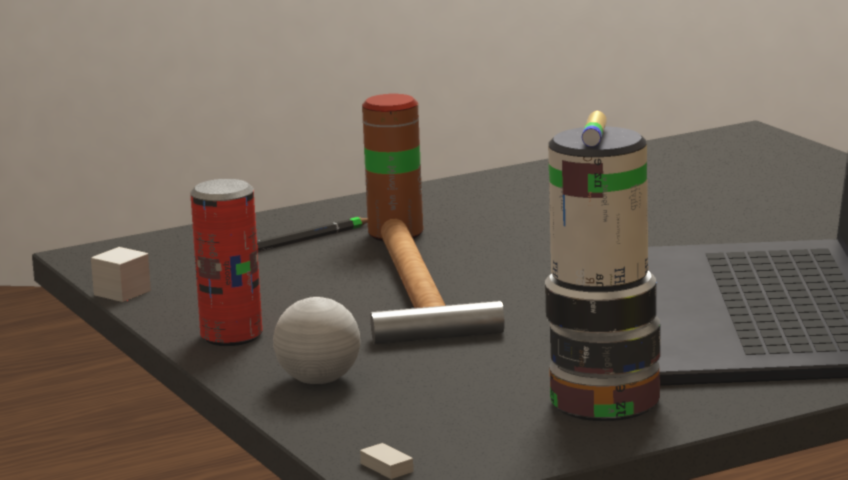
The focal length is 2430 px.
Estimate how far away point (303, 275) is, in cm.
222.6
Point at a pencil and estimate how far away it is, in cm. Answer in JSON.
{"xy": [310, 233], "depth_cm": 232.4}
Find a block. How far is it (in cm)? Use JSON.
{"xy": [386, 461], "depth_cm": 177.3}
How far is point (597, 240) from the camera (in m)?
1.814
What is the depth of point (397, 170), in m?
2.286
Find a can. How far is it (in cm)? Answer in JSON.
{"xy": [226, 262], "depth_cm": 202.6}
